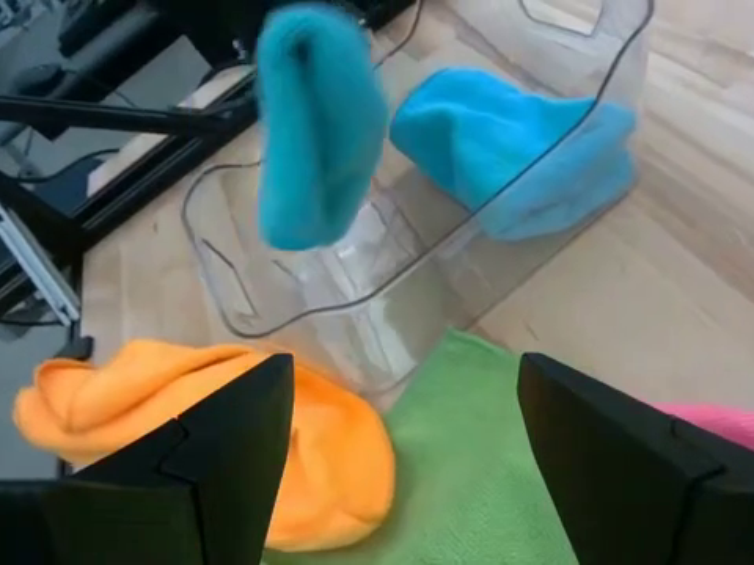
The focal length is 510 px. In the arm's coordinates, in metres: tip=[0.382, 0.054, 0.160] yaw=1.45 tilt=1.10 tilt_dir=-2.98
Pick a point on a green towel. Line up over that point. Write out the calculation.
Green towel: at (473, 517)
Spot straight below the gripper: (570, 532)
Error right in the picture ≈ -0.027 m
Error up in the picture ≈ -0.001 m
Picture right, in the arm's axes = (cos(yaw), sin(yaw)) = (cos(1.45), sin(1.45)) = (0.121, 0.993)
Picture up, in the arm's axes = (-sin(yaw), cos(yaw)) = (-0.993, 0.121)
Move = error right × picture right + error up × picture up = -0.027 × (0.121, 0.993) + (-0.001) × (-0.993, 0.121) = (-0.002, -0.027) m
New position = tip + move = (0.382, 0.054) + (-0.002, -0.027) = (0.380, 0.027) m
Length of the move = √((-0.002)² + (-0.027)²) = 0.027 m
Already lined up (within 0.02 m)? 0.027 ≥ 0.02, so no
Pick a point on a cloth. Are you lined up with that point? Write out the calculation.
Cloth: at (473, 127)
Spot straight below the gripper: (570, 532)
Error right in the picture ≈ 0.006 m (measured in the arm's xy plane; from this camera angle, the point appears left of the landing spot)
Error up in the picture ≈ 0.217 m
Picture right, in the arm's axes = (cos(yaw), sin(yaw)) = (cos(1.45), sin(1.45)) = (0.121, 0.993)
Picture up, in the arm's axes = (-sin(yaw), cos(yaw)) = (-0.993, 0.121)
Move = error right × picture right + error up × picture up = 0.006 × (0.121, 0.993) + 0.217 × (-0.993, 0.121) = (-0.215, 0.032) m
New position = tip + move = (0.382, 0.054) + (-0.215, 0.032) = (0.167, 0.086) m
Length of the move = √((-0.215)² + 0.032²) = 0.217 m
Lined up (within 0.02 m)? 0.217 ≥ 0.02, so no
